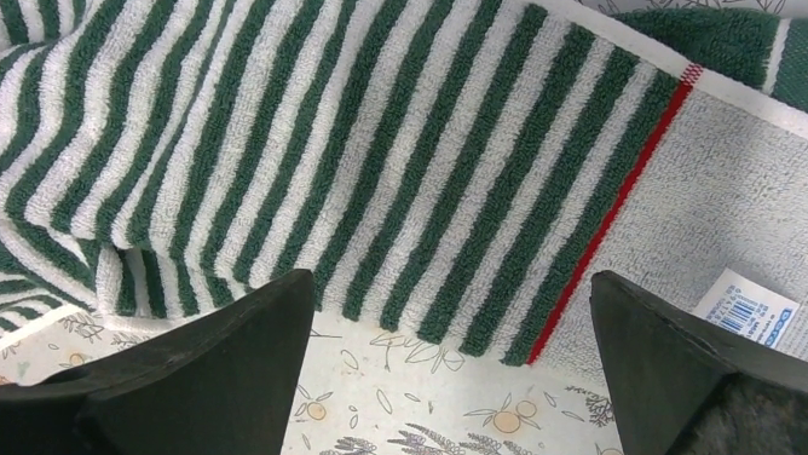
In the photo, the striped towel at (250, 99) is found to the left of the gripper.
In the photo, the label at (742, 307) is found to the right of the gripper.
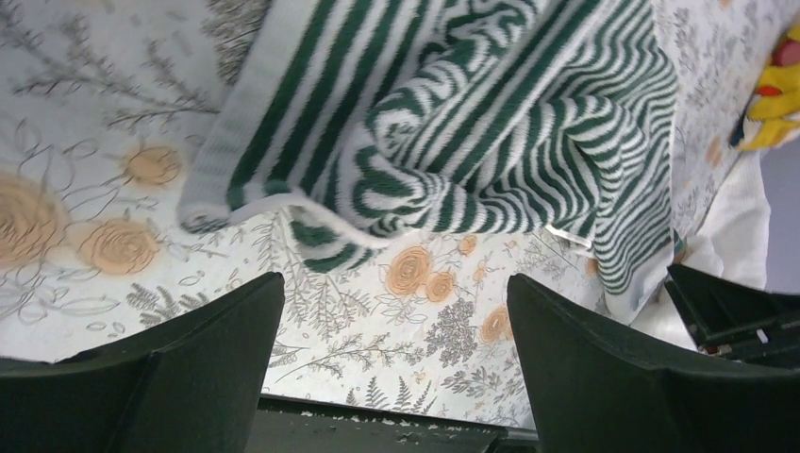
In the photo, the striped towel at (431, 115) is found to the right of the gripper.
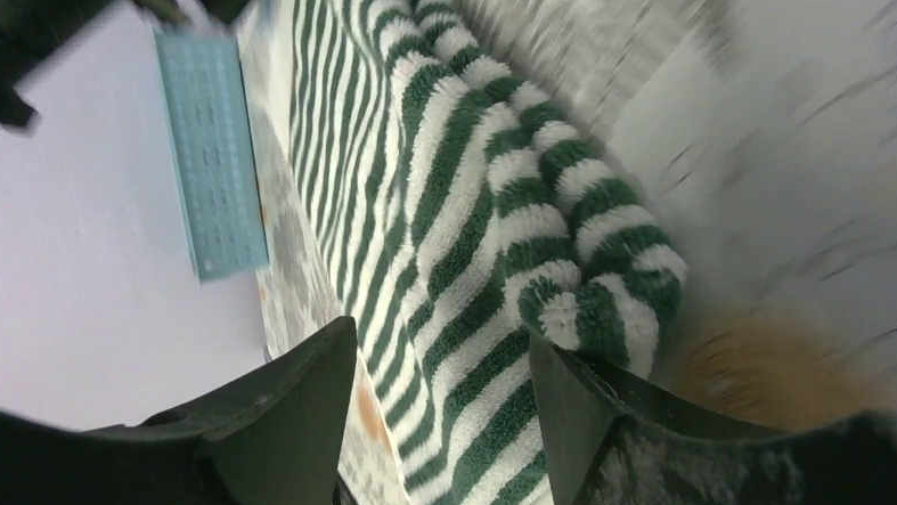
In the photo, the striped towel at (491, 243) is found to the right of the gripper.
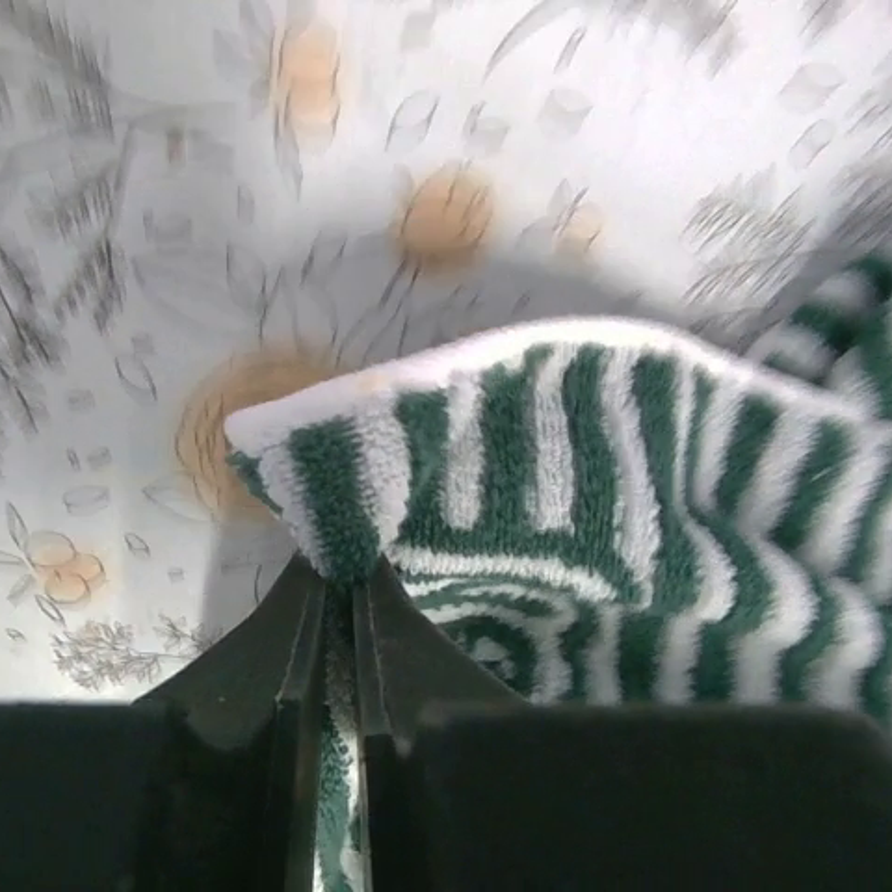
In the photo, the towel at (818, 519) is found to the right of the gripper.
